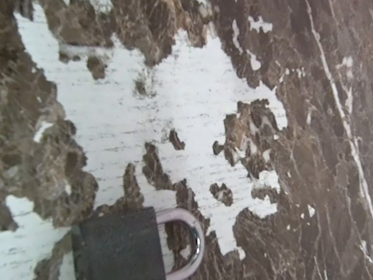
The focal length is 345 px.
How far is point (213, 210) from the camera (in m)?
0.157
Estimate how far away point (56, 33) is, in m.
0.122
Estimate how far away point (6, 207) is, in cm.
10.6
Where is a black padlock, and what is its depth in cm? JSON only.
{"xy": [122, 265], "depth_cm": 11.3}
